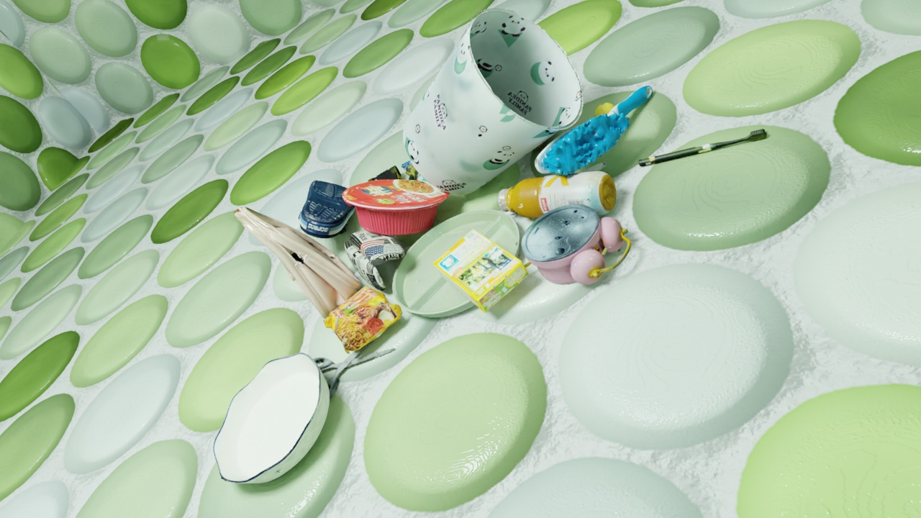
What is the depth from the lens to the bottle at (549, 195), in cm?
103.6
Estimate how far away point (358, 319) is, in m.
1.044
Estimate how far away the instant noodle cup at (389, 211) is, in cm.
119.4
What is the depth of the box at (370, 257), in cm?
115.9
